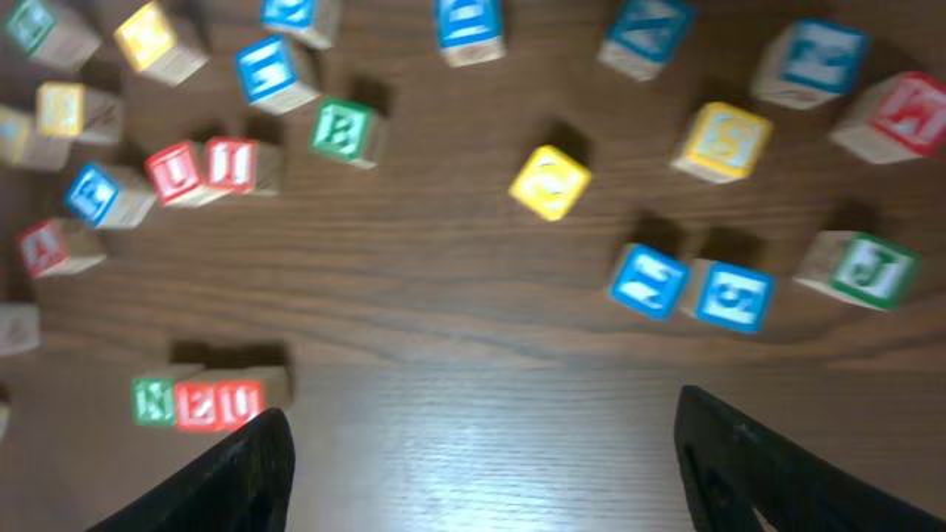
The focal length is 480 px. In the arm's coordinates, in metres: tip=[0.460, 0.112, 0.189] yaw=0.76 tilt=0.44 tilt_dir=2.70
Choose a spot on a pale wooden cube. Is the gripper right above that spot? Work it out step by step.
Pale wooden cube: at (61, 246)
Spot straight below the gripper: (523, 317)
Gap right in the image ≈ -0.292 m
Gap up in the image ≈ 0.039 m
Image right, in the arm's axes = (cos(yaw), sin(yaw)) = (cos(0.76), sin(0.76)) = (0.725, 0.689)
Image up, in the arm's axes = (-sin(yaw), cos(yaw)) = (-0.689, 0.725)
Move = gap right · image right + gap up · image up = -0.292 · (0.725, 0.689) + 0.039 · (-0.689, 0.725) = (-0.239, -0.173) m
Target = tip + move = (0.460, 0.112) + (-0.239, -0.173) = (0.221, -0.061) m
Length of the move = √((-0.239)² + (-0.173)²) = 0.295 m
Lined up (within 0.02 m)? 0.295 ≥ 0.02, so no
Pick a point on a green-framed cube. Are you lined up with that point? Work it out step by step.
Green-framed cube: at (349, 123)
Spot straight below the gripper: (523, 317)
Gap right in the image ≈ -0.095 m
Gap up in the image ≈ 0.109 m
Image right, in the arm's axes = (cos(yaw), sin(yaw)) = (cos(0.76), sin(0.76)) = (0.725, 0.689)
Image up, in the arm's axes = (-sin(yaw), cos(yaw)) = (-0.689, 0.725)
Move = gap right · image right + gap up · image up = -0.095 · (0.725, 0.689) + 0.109 · (-0.689, 0.725) = (-0.144, 0.014) m
Target = tip + move = (0.460, 0.112) + (-0.144, 0.014) = (0.316, 0.126) m
Length of the move = √((-0.144)² + 0.014²) = 0.145 m
Lined up (within 0.02 m)? 0.145 ≥ 0.02, so no
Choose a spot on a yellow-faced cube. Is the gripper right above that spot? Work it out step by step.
Yellow-faced cube: at (553, 178)
Spot straight below the gripper: (523, 317)
Gap right in the image ≈ 0.016 m
Gap up in the image ≈ 0.077 m
Image right, in the arm's axes = (cos(yaw), sin(yaw)) = (cos(0.76), sin(0.76)) = (0.725, 0.689)
Image up, in the arm's axes = (-sin(yaw), cos(yaw)) = (-0.689, 0.725)
Move = gap right · image right + gap up · image up = 0.016 · (0.725, 0.689) + 0.077 · (-0.689, 0.725) = (-0.041, 0.067) m
Target = tip + move = (0.460, 0.112) + (-0.041, 0.067) = (0.419, 0.179) m
Length of the move = √((-0.041)² + 0.067²) = 0.079 m
Lined up (within 0.02 m)? 0.079 ≥ 0.02, so no
